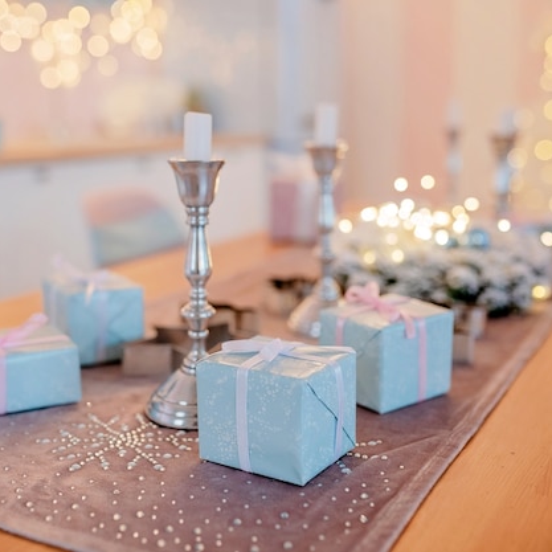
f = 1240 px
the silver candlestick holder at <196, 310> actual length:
26 cm
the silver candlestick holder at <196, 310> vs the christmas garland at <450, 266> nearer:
the silver candlestick holder
